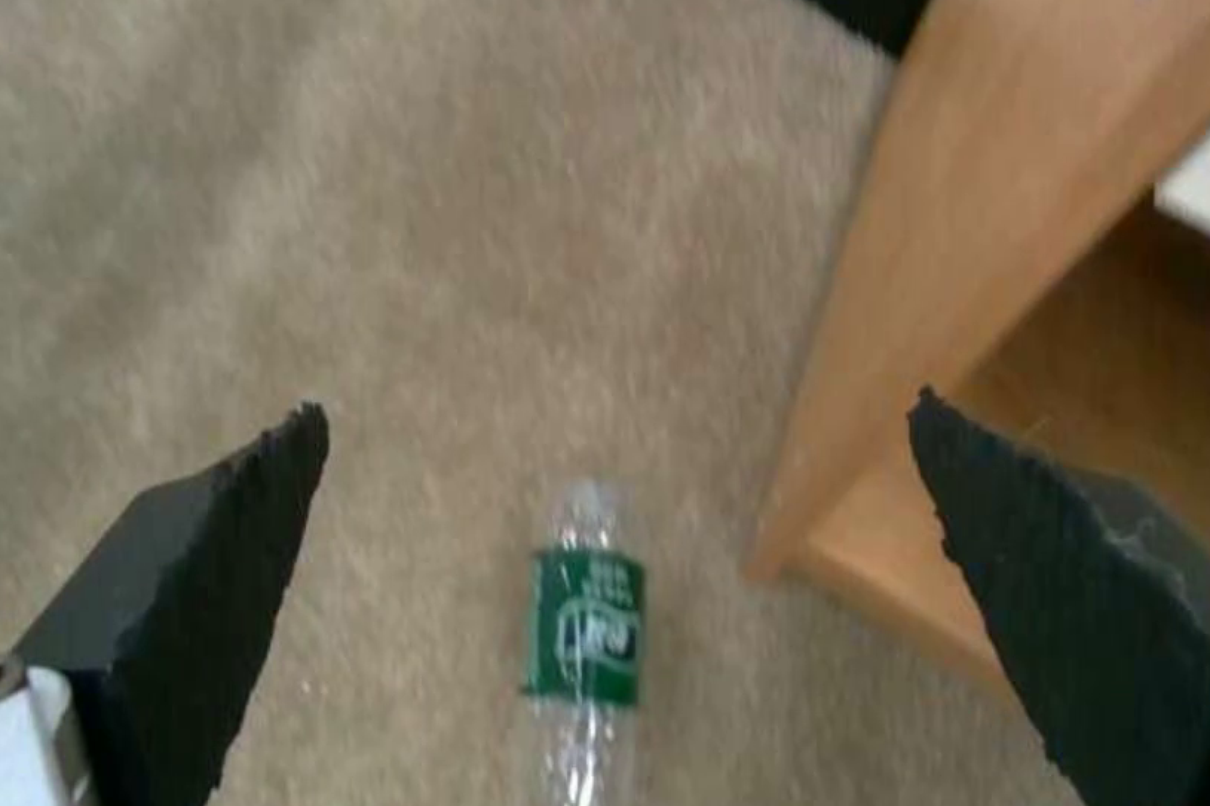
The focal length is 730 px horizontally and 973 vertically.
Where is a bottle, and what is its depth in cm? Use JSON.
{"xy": [587, 615], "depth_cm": 35.3}
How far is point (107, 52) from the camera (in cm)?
48.2
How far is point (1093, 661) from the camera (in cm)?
8.7
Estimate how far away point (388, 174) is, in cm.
49.0
